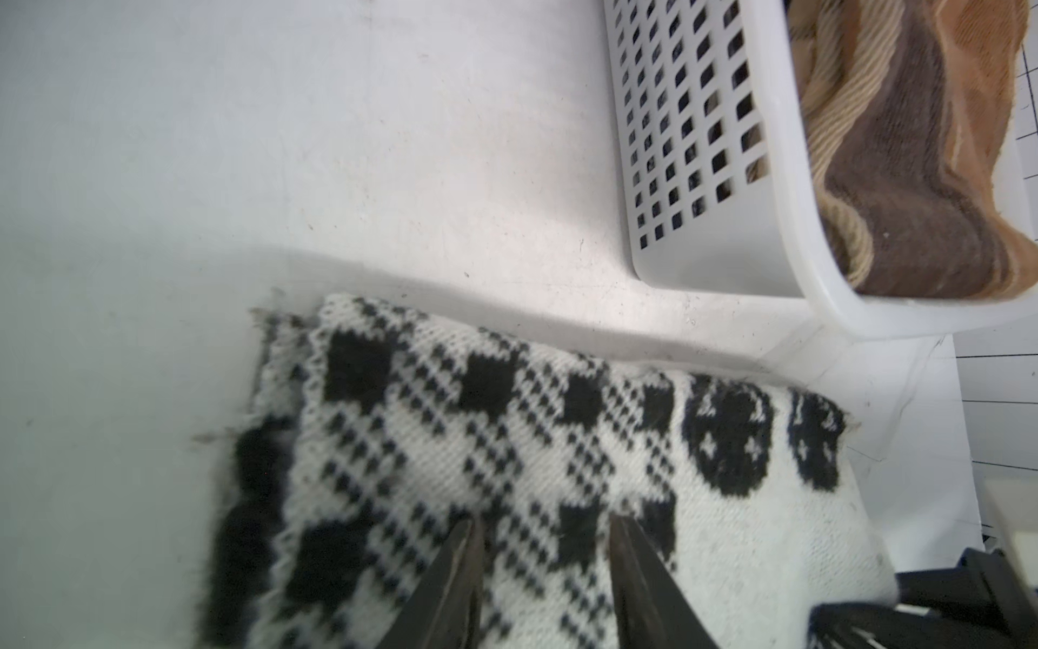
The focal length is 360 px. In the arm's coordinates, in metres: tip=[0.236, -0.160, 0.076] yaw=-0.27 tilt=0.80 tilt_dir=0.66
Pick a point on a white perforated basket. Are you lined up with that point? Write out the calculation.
White perforated basket: at (673, 141)
Going straight down, the gripper lands at: (459, 484)
Gap right in the image ~ 0.076 m
Gap up in the image ~ 0.130 m
Image right, in the arm's axes = (cos(yaw), sin(yaw)) = (cos(-0.27), sin(-0.27)) = (0.964, -0.267)
Image up, in the arm's axes = (-sin(yaw), cos(yaw)) = (0.267, 0.964)
Move = gap right * image right + gap up * image up = 0.076 * (0.964, -0.267) + 0.130 * (0.267, 0.964) = (0.108, 0.105) m
Target = tip + move = (0.236, -0.160) + (0.108, 0.105) = (0.344, -0.055) m
Distance to move = sqrt(0.108**2 + 0.105**2) = 0.151 m
Lined up (within 0.02 m)? 0.151 >= 0.02, so no
